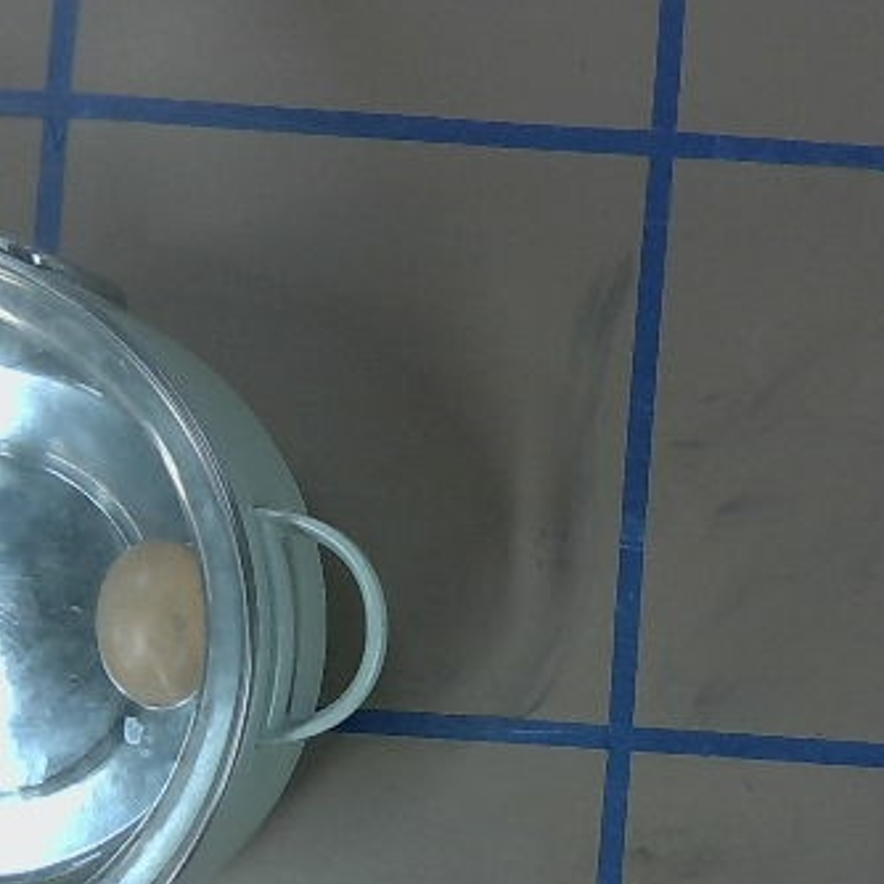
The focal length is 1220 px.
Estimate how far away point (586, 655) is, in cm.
49.2
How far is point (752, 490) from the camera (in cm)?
49.1
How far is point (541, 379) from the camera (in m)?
0.490
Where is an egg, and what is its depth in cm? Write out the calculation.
Pixel: (152, 612)
Endpoints: (150, 541), (150, 705)
Apparent size = 705 - 541 = 164 px
Physical size ≈ 5.6 cm
Depth = focal length × physical size / apparent size = 1220 × 5.6 / 164 = 41.7 cm
